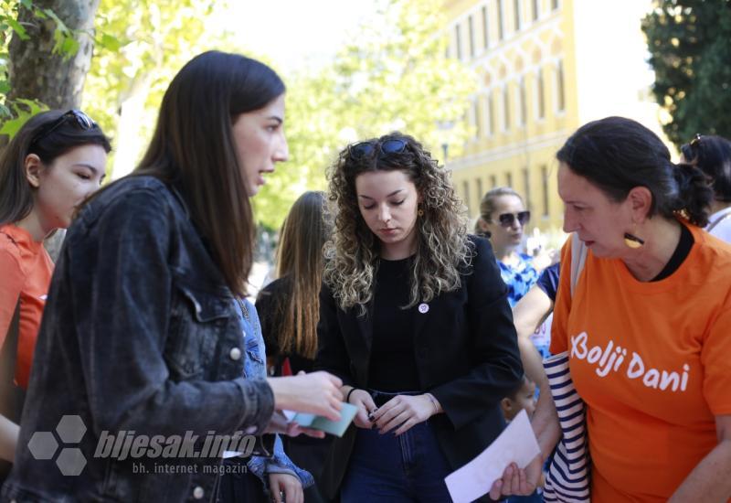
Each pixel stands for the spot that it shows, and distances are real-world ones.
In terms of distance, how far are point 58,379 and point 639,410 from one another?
64.2 inches

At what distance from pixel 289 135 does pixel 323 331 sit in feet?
103

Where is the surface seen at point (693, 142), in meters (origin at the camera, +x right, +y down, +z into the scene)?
(1.41, -0.47, 4.01)

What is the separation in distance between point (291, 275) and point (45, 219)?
1990 mm

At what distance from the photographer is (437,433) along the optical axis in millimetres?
3441

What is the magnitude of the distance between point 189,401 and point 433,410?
1.57 meters

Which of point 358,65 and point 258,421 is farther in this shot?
point 358,65

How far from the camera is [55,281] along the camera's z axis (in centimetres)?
197

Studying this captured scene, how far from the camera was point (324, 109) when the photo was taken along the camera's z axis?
34.4 metres

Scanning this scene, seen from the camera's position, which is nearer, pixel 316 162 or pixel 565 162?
pixel 565 162

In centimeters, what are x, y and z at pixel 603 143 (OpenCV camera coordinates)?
(70, -32, 272)

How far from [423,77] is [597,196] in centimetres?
3114

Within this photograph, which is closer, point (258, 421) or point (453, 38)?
point (258, 421)

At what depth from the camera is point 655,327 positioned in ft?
8.74

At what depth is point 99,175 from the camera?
3197mm

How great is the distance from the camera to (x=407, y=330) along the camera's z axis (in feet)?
11.5

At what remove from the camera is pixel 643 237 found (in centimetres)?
272

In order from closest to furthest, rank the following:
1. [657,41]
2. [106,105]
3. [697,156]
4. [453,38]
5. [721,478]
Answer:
1. [721,478]
2. [697,156]
3. [106,105]
4. [657,41]
5. [453,38]

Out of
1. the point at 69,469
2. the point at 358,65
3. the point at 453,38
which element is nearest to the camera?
the point at 69,469

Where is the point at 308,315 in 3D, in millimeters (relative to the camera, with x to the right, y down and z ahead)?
(-294, 327, 4805)

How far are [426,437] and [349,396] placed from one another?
0.32 meters

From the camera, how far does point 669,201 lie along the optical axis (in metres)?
2.72

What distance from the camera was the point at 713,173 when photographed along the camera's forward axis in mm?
4082
